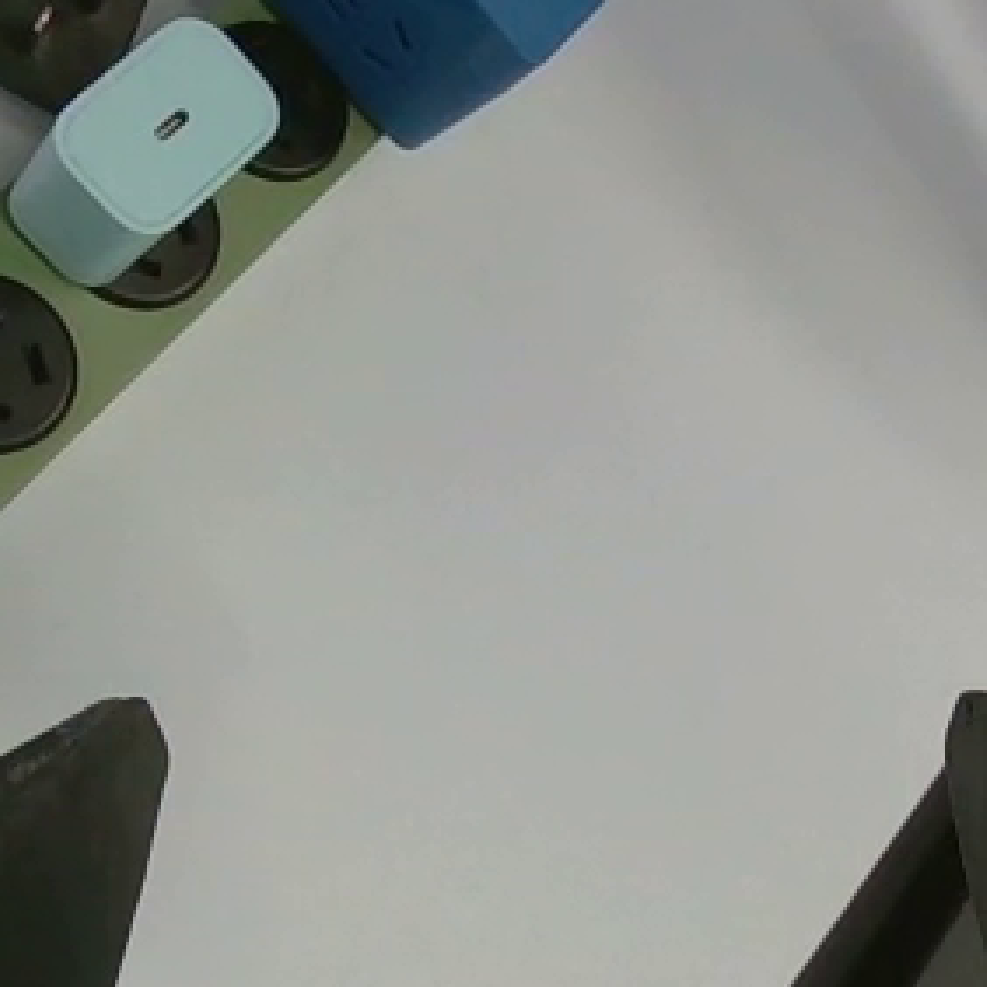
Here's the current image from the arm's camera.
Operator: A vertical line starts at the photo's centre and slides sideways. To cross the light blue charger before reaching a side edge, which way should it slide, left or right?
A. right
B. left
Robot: B
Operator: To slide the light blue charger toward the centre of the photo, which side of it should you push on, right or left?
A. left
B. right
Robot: A
